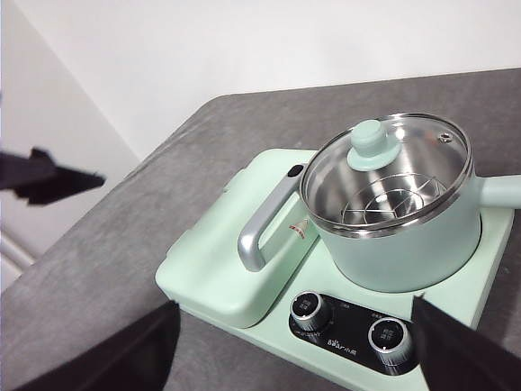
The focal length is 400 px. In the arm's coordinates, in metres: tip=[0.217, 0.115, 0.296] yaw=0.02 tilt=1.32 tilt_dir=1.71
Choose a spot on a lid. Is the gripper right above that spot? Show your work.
Lid: at (424, 162)
Where the gripper would land: below the picture
Offset right in the picture ≈ 0.071 m
Offset up in the picture ≈ 0.254 m
Picture right, in the arm's axes = (cos(yaw), sin(yaw)) = (cos(0.02), sin(0.02)) = (1.000, 0.020)
Picture up, in the arm's axes = (-sin(yaw), cos(yaw)) = (-0.020, 1.000)
Move = offset right · picture right + offset up · picture up = 0.071 · (1.000, 0.020) + 0.254 · (-0.020, 1.000) = (0.066, 0.255) m
Target = tip + move = (0.217, 0.115) + (0.066, 0.255) = (0.283, 0.370) m
Distance to move = √(0.066² + 0.255²) = 0.263 m
Lined up (within 0.02 m)? 0.263 ≥ 0.02, so no
